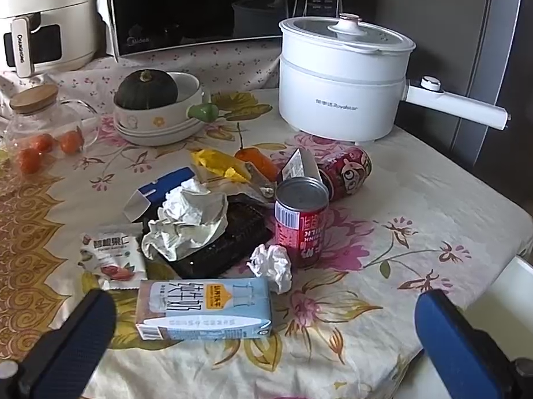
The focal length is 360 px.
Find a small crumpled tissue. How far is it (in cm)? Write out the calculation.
Location: (271, 266)
Opposite edges: (250, 268), (291, 268)
Apparent span = 291 − 250 = 41 px
True span ≈ 3.9 cm
Distance from the camera = focal length × true span / apparent span = 360 × 3.9 / 41 = 34.2 cm
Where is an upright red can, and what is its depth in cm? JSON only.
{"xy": [300, 213], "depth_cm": 31.7}
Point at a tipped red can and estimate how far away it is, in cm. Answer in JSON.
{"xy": [346, 171], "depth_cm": 44.7}
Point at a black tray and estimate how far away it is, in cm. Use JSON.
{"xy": [221, 246], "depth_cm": 35.6}
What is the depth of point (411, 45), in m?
0.506
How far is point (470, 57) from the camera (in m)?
0.565
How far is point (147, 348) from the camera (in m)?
0.288
